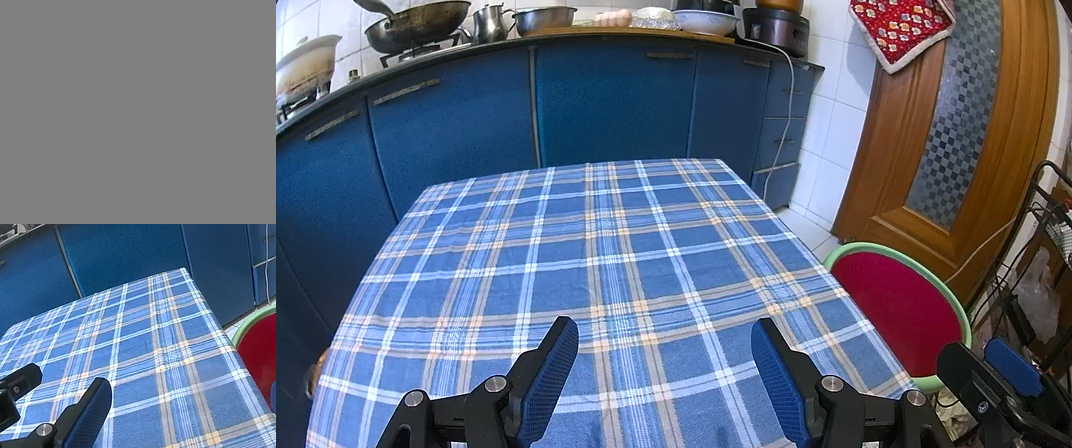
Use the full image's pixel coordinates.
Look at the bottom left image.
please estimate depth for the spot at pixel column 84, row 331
46.3 centimetres

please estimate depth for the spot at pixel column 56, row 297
80.5 centimetres

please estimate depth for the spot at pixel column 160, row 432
21.7 centimetres

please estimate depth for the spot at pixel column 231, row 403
21.3 centimetres

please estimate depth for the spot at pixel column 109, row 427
24.6 centimetres

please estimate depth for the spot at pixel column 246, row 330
33.8 centimetres

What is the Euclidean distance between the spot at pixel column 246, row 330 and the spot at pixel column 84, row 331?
30.2 centimetres

